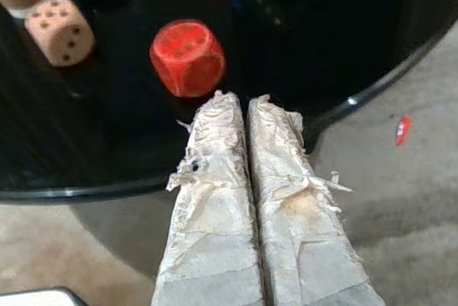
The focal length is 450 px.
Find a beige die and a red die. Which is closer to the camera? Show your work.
Beige die: pixel (58, 28), depth ≈ 42.9 cm
Red die: pixel (185, 47), depth ≈ 38.1 cm
Depths: 38.1 < 42.9
Closer to the camera: red die
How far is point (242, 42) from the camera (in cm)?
44.4
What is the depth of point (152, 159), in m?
0.380
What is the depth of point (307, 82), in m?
0.401
